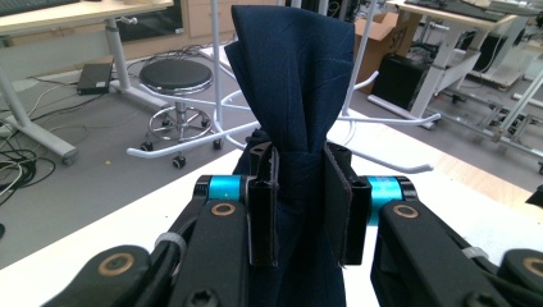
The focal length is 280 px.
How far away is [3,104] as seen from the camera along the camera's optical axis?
5.086 ft

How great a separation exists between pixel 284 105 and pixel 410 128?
197.8 cm

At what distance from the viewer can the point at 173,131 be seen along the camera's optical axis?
59.59 inches

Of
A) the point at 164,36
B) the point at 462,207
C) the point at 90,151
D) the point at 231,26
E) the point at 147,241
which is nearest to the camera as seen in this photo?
the point at 147,241

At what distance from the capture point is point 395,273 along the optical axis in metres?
0.07

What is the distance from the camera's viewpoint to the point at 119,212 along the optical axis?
0.39 metres

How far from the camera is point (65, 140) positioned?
1.44m

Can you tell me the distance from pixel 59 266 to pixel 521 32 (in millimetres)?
3962

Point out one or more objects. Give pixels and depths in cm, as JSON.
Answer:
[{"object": "navy cloth", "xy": [288, 77], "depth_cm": 9.0}]

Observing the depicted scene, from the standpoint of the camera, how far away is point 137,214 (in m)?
0.39

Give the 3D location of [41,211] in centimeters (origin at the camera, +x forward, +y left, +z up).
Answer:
(109.1, 91.0, -23.1)

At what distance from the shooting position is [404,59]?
75.77 inches

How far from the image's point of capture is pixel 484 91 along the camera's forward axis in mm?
2460

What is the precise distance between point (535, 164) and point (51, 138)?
8.714 ft

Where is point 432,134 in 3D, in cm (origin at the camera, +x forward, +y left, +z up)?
(180.6, -104.8, 12.1)

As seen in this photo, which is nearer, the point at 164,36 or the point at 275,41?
the point at 275,41

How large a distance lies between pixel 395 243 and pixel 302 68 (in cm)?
6.0
